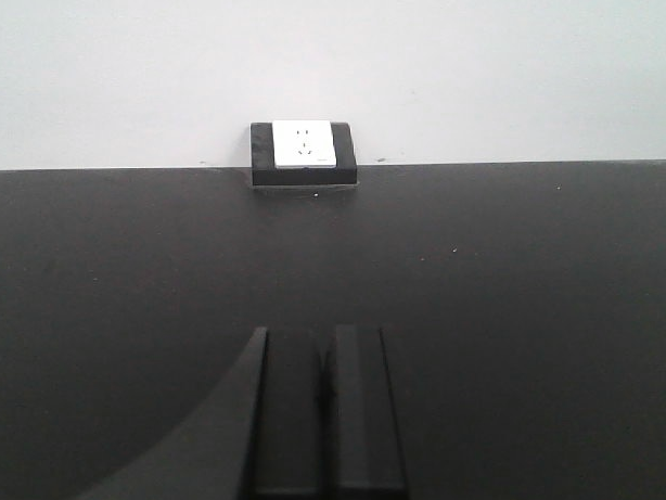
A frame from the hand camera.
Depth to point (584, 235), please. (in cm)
~61.8 centimetres
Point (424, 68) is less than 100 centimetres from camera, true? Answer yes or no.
yes
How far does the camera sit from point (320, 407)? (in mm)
~95 millimetres
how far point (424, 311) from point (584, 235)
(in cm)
~26.8 centimetres
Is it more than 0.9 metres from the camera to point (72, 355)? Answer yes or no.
no
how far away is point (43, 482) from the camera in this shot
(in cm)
~29.7 centimetres
